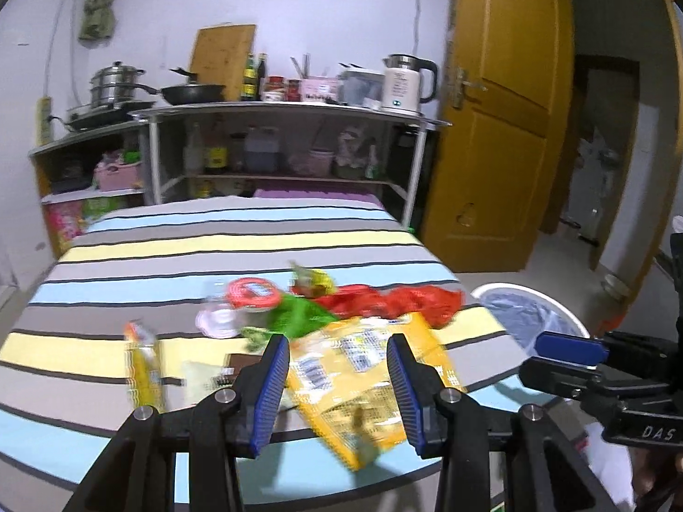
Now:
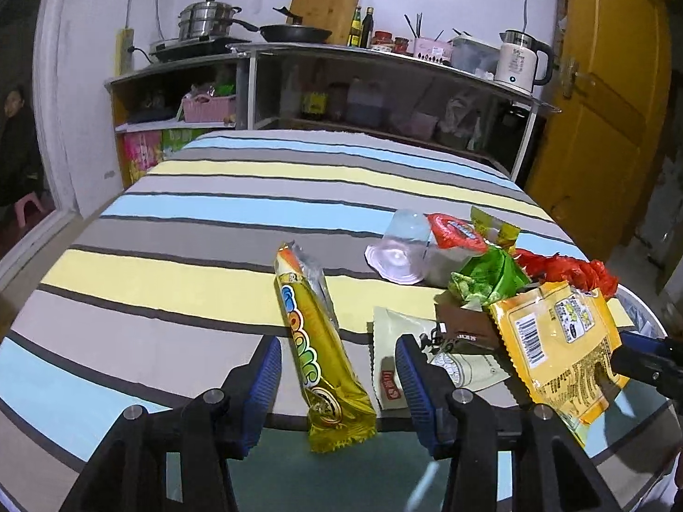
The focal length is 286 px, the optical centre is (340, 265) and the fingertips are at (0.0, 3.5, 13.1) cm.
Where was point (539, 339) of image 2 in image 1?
[323, 372]
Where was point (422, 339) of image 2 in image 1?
[215, 380]
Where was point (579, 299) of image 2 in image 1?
[378, 329]
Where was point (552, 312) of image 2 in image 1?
[336, 348]
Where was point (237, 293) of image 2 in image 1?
[107, 357]
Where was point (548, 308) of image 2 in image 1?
[331, 345]
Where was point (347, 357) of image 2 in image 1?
[163, 396]
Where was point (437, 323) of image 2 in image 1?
[227, 368]
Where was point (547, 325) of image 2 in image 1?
[332, 359]
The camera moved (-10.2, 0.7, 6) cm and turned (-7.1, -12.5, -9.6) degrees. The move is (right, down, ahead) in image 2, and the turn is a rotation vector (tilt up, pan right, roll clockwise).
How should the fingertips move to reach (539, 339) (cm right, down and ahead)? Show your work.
Same point in image 1: (323, 372)
Lens distortion: too large to triangulate
Depth by eye ≈ 13.8 cm
Right of the camera ≈ 12.1 cm
Down from the camera ≈ 4.5 cm
From the fingertips = (right, down, depth) - fingertips = (12.1, 4.5, 13.8) - (0.0, 3.5, 13.1) = (12.1, 1.0, 0.7) cm
Is that point where the fingertips would close? no
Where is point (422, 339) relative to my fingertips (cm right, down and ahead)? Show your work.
Same point in image 1: (215, 380)
Lens distortion: too large to triangulate
Depth by eye ≈ 14.4 cm
Right of the camera ≈ 4.3 cm
Down from the camera ≈ 3.9 cm
From the fingertips = (right, down, depth) - fingertips = (4.3, 3.9, 14.4) - (0.0, 3.5, 13.1) = (4.3, 0.4, 1.3) cm
Is that point where the fingertips would close? maybe
